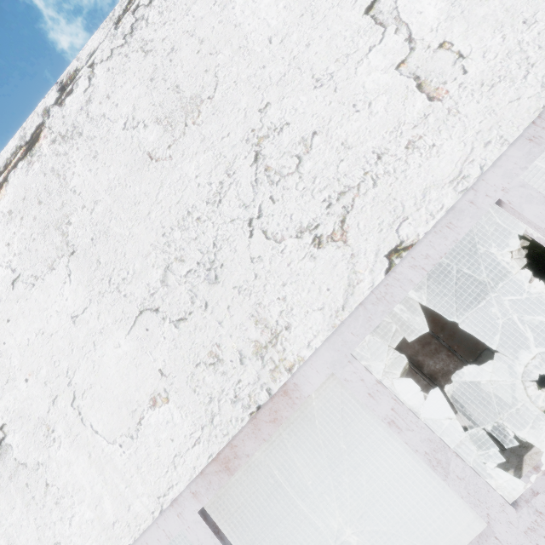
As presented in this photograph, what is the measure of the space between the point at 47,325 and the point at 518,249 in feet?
42.9

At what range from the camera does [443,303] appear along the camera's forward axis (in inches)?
287

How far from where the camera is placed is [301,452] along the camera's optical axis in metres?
9.80

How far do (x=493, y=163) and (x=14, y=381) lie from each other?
11.1ft

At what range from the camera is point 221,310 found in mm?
1681

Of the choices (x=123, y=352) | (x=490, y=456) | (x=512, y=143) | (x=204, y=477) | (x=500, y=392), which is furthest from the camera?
(x=490, y=456)

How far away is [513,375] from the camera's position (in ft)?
19.3

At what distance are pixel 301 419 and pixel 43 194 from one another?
12.3 m

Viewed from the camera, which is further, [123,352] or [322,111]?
[123,352]

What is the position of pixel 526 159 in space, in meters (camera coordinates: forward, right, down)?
(1.45, 1.35, -0.60)

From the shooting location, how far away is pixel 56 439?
1831 millimetres

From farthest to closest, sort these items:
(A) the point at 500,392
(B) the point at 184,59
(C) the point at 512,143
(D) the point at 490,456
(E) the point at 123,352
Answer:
(D) the point at 490,456 → (A) the point at 500,392 → (B) the point at 184,59 → (E) the point at 123,352 → (C) the point at 512,143

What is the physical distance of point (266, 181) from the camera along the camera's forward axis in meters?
1.70

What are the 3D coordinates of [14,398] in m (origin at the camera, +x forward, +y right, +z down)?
(1.93, -1.83, 0.90)

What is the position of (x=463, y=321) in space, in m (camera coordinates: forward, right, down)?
(7.16, 5.02, 1.29)

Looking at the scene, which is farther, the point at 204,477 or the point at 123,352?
the point at 123,352

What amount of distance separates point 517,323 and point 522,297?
2.20 feet

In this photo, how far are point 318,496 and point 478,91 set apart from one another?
9382 millimetres

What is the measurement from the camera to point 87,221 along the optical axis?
1.95 m

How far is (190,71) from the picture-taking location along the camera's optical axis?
1.89 meters

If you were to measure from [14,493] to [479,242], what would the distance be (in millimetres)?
14090

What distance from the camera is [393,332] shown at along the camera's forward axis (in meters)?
7.52

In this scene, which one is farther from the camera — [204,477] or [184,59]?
[184,59]
